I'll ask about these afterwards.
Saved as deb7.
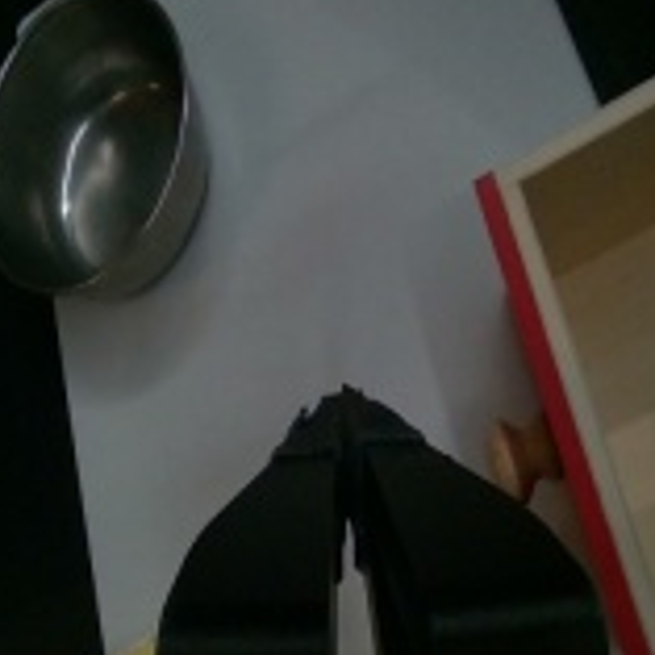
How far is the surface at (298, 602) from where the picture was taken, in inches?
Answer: 3.0 inches
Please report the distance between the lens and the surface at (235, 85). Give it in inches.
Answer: 14.1 inches
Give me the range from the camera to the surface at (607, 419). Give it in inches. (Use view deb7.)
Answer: 10.3 inches
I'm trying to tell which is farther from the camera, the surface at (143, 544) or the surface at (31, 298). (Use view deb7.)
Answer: the surface at (31, 298)
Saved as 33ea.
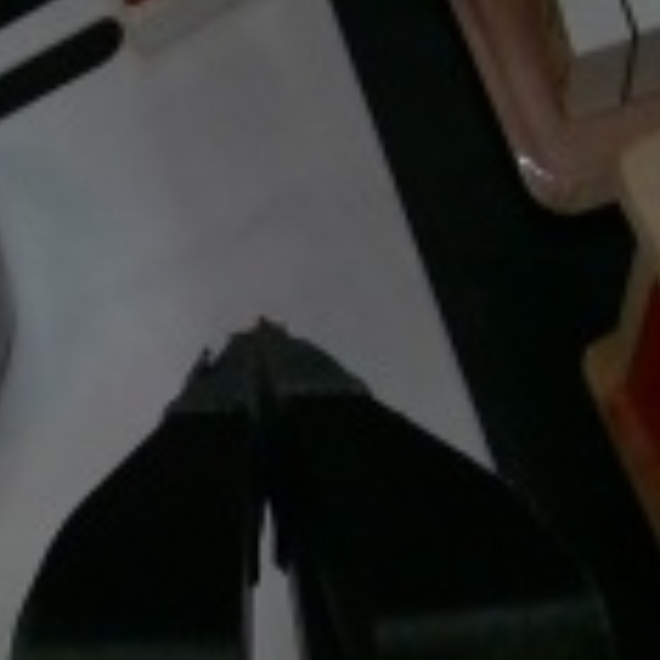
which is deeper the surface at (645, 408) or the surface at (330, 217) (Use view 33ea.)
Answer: the surface at (330, 217)
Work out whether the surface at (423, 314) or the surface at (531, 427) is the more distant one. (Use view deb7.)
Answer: the surface at (423, 314)
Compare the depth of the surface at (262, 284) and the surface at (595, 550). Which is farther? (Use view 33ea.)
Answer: the surface at (262, 284)
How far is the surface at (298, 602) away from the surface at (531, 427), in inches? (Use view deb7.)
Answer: 6.7 inches
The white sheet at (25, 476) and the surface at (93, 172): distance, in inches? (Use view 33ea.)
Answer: 4.6 inches
